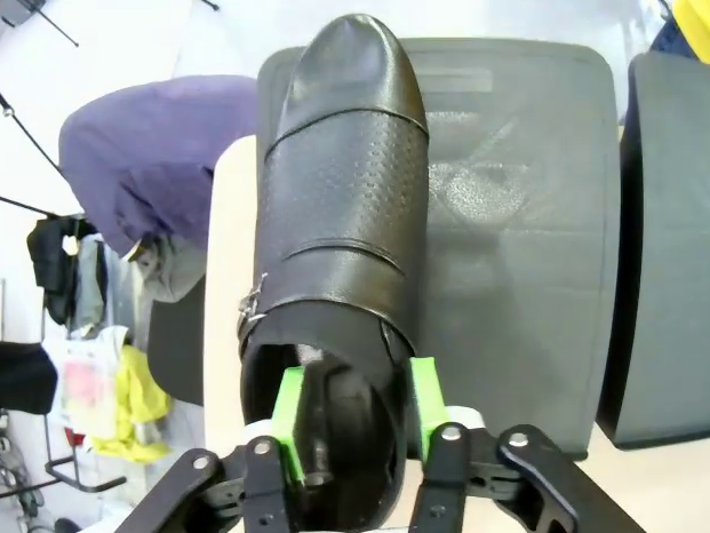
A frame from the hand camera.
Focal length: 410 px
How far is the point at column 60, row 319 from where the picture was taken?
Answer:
132.3 centimetres
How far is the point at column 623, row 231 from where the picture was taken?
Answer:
22.6 centimetres
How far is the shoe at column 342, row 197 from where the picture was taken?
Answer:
17.3 centimetres
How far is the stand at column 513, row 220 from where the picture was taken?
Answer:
21.4 centimetres
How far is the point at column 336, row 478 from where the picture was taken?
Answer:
15.4 centimetres
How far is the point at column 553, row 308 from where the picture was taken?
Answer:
21.5 centimetres
